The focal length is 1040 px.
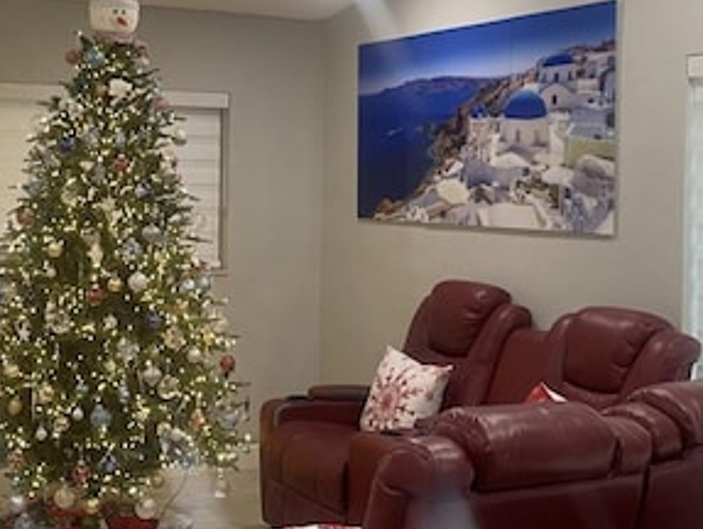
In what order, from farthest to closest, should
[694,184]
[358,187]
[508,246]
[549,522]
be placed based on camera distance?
[358,187], [508,246], [694,184], [549,522]

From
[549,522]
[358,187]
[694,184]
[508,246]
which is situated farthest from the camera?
[358,187]

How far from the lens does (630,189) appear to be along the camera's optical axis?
4.17 meters

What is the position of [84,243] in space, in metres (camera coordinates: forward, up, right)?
(4.14, 0.08, -1.08)

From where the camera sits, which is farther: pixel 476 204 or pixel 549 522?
pixel 476 204

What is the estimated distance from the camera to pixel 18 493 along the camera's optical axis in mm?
4191

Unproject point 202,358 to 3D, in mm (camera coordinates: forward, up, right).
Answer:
(4347, -392, -628)

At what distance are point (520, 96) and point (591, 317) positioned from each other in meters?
1.06

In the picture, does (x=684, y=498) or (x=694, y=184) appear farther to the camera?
(x=694, y=184)

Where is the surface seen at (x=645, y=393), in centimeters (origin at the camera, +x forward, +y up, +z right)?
(252, -29, 67)

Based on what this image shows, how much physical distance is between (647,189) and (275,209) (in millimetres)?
2353

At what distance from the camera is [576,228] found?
4.37 metres

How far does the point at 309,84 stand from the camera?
5.93 meters

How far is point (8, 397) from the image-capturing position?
4.12 meters

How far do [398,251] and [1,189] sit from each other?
2035 mm

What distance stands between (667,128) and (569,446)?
7.07 feet

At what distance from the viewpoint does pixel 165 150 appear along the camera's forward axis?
14.7ft

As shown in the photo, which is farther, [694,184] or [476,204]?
[476,204]

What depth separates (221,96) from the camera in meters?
5.61

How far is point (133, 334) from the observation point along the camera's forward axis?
4.24 m

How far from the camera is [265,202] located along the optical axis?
5.84m

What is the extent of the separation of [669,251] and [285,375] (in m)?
2.57

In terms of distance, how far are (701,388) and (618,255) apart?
175 cm
